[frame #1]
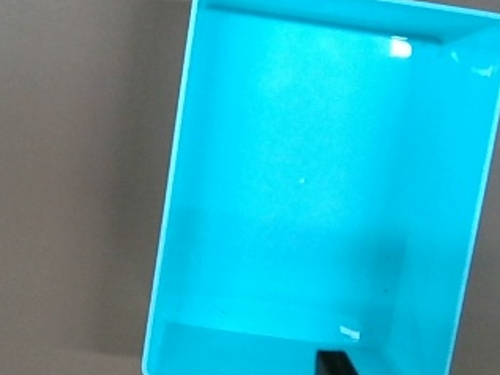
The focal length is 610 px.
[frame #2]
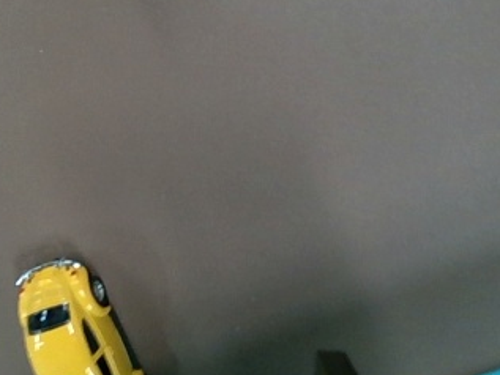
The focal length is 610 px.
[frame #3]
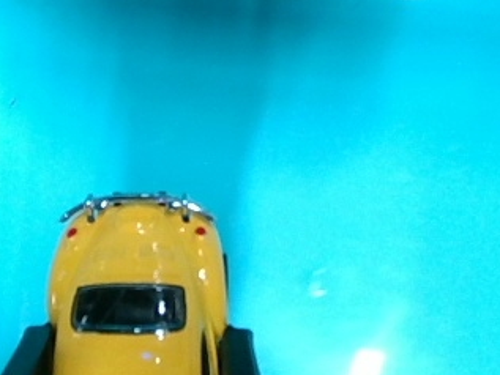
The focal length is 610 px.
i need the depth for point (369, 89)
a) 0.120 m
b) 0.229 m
b

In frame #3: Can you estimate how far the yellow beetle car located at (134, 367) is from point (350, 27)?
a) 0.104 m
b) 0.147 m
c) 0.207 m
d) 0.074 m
b

